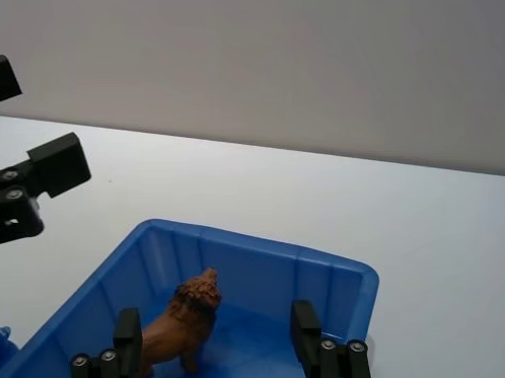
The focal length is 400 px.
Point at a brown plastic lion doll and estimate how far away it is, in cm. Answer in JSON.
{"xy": [182, 327], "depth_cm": 25.4}
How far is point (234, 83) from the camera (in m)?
0.518
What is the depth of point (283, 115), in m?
0.514
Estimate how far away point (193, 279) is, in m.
0.261
